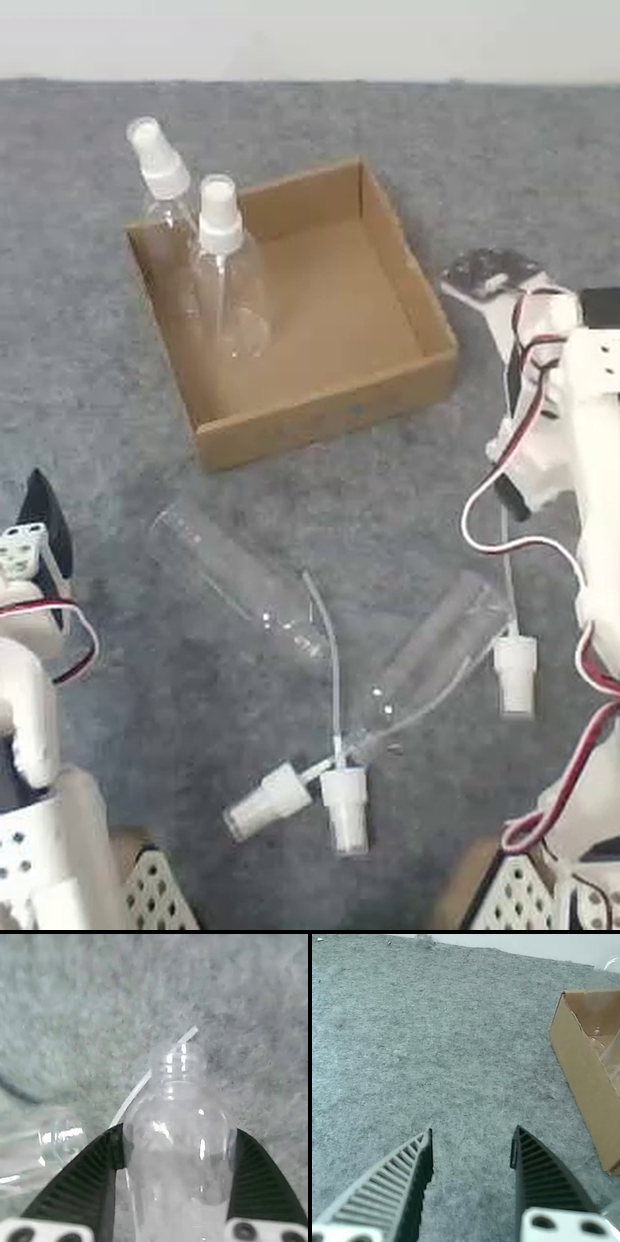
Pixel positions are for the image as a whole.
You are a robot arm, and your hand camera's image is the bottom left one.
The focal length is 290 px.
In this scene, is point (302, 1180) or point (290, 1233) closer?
point (290, 1233)

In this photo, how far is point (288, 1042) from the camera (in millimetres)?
147

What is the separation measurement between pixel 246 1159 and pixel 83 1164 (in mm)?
60

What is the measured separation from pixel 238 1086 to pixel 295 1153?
0.06 m

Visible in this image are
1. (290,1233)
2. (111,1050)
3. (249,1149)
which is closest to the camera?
(290,1233)

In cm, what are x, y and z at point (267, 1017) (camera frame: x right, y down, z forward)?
(5.6, -3.4, 14.1)

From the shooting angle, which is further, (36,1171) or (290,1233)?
(36,1171)

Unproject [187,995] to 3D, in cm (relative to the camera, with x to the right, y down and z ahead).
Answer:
(1.6, -4.4, 13.9)

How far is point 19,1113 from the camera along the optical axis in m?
0.18

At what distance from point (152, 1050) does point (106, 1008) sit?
32mm

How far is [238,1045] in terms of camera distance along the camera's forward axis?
0.491 feet

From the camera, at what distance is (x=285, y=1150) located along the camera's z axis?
6.99 inches

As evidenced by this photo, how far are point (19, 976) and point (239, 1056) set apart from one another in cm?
11.6

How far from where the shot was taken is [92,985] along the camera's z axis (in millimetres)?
141

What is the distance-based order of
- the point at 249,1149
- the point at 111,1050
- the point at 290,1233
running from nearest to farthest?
1. the point at 290,1233
2. the point at 249,1149
3. the point at 111,1050

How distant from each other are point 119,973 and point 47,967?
0.03 m

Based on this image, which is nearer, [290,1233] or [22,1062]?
[290,1233]

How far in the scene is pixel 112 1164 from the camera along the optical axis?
4.36 inches

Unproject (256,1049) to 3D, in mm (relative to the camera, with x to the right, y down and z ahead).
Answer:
(54, -20, 150)

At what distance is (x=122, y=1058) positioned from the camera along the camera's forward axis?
15.8 cm

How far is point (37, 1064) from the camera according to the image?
0.535ft

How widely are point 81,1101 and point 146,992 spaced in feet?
0.24

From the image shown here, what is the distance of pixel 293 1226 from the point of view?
0.242ft
